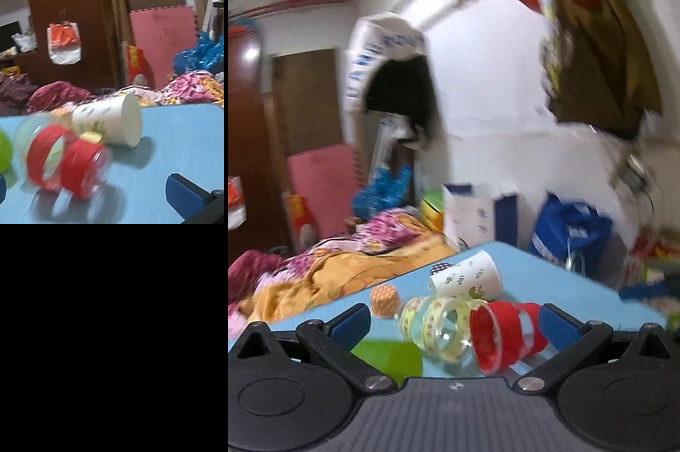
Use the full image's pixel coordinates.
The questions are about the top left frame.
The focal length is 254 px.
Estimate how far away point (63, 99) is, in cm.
138.6
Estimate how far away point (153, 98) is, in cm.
122.1
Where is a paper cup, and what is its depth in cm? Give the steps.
Location: (116, 124)
Endpoints: (102, 99), (112, 145)
Apparent span = sqrt((112 - 102)^2 + (145 - 99)^2) = 47 px
Physical span ≈ 5.9 cm
Distance = focal length * physical span / apparent span = 254 * 5.9 / 47 = 31.9 cm
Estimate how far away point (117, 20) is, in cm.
254.7
